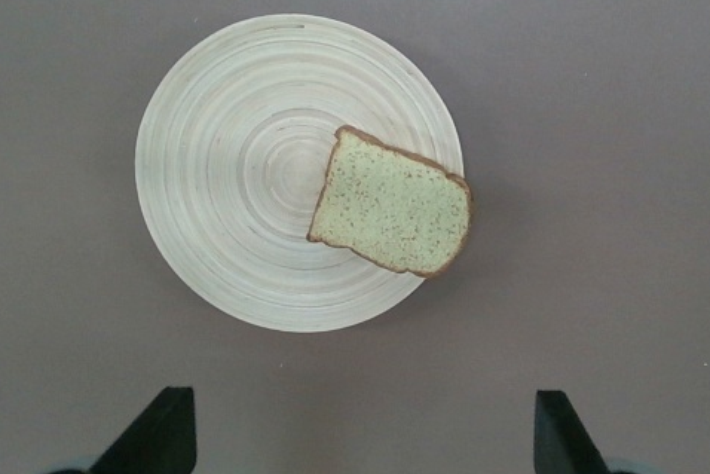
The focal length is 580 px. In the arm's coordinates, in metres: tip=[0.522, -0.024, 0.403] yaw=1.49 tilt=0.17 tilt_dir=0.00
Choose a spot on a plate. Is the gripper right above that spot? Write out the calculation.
Plate: at (239, 125)
Where the gripper would land: (387, 146)
Error right in the image: about -0.138 m
Error up in the image: about 0.019 m
Image right, in the arm's axes = (cos(yaw), sin(yaw)) = (cos(1.49), sin(1.49)) = (0.081, 0.997)
Image up, in the arm's axes = (-sin(yaw), cos(yaw)) = (-0.997, 0.081)
Move = error right * image right + error up * image up = -0.138 * (0.081, 0.997) + 0.019 * (-0.997, 0.081) = (-0.030, -0.136) m
New position = tip + move = (0.522, -0.024) + (-0.030, -0.136) = (0.492, -0.160) m
Length of the move = sqrt((-0.030)^2 + (-0.136)^2) = 0.139 m
Lined up (within 0.02 m)? 0.139 >= 0.02, so no
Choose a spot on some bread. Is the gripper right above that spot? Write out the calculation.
Bread: at (391, 207)
Where the gripper would land: (387, 146)
Error right in the image: about 0.002 m
Error up in the image: about -0.055 m
Image right, in the arm's axes = (cos(yaw), sin(yaw)) = (cos(1.49), sin(1.49)) = (0.081, 0.997)
Image up, in the arm's axes = (-sin(yaw), cos(yaw)) = (-0.997, 0.081)
Move = error right * image right + error up * image up = 0.002 * (0.081, 0.997) + (-0.055) * (-0.997, 0.081) = (0.055, -0.002) m
New position = tip + move = (0.522, -0.024) + (0.055, -0.002) = (0.577, -0.026) m
Length of the move = sqrt(0.055^2 + (-0.002)^2) = 0.055 m
Lined up (within 0.02 m)? 0.055 >= 0.02, so no
